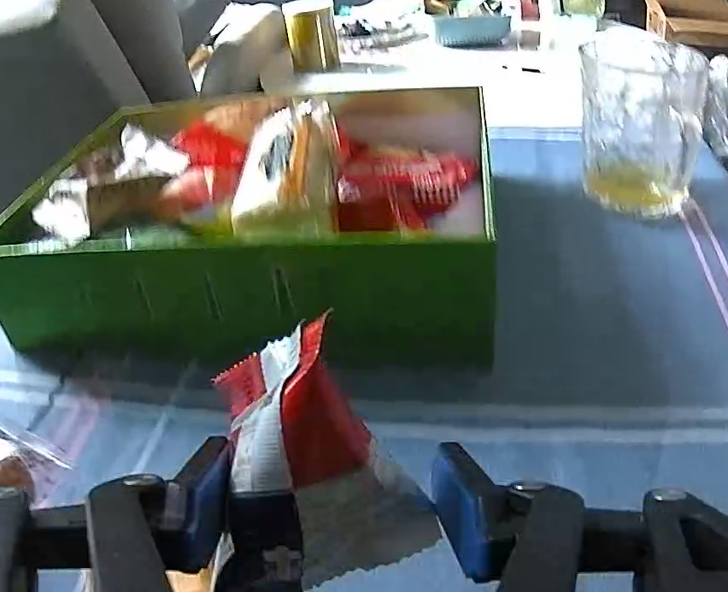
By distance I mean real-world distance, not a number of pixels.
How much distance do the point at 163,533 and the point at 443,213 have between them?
29.5 centimetres

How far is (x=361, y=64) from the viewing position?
1018mm

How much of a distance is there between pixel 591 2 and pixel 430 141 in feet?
3.10

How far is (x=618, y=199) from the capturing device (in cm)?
37.4

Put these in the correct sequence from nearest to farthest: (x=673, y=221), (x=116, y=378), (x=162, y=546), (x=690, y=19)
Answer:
(x=162, y=546) < (x=116, y=378) < (x=673, y=221) < (x=690, y=19)

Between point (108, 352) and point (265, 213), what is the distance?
0.12 meters

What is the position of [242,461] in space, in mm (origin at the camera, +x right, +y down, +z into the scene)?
(-22, 30, 111)

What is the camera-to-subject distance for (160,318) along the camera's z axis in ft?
0.97

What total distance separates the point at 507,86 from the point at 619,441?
28.82 inches

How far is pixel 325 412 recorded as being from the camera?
0.11 meters

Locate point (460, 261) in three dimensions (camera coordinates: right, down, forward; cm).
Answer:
(3.9, -1.4, 25.3)

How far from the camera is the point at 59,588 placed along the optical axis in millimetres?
205

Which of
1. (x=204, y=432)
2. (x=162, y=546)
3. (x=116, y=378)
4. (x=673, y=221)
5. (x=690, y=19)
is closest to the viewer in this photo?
(x=162, y=546)

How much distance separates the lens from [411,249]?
0.830 ft

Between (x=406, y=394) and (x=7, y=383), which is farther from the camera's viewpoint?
(x=7, y=383)

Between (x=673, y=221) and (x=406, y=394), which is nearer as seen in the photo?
(x=406, y=394)

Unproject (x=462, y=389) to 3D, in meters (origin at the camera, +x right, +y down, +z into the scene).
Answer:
(0.043, 0.041, 0.275)

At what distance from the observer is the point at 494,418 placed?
25.8cm

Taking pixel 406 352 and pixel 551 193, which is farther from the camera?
pixel 551 193

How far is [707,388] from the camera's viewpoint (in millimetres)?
253

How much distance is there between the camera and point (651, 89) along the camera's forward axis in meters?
0.32

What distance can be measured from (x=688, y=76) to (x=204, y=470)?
1.098 feet

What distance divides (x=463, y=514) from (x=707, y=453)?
17.9 cm
